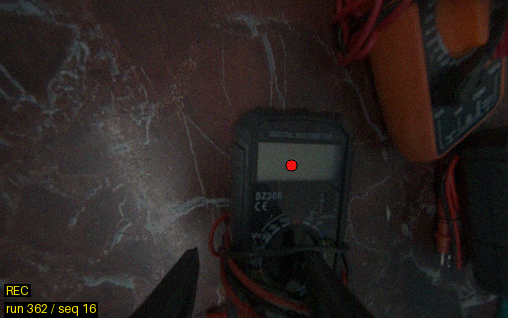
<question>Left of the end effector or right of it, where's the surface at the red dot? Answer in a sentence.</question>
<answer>The surface at the red dot is positioned to the gripper's right.</answer>
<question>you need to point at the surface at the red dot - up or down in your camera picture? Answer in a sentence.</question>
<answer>In the wrist camera frame, the gripper points at the surface at the red dot by going up.</answer>
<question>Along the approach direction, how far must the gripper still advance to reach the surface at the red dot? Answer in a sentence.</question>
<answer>The approach depth from the fingertips to the surface at the red dot is about 0.014 m.</answer>
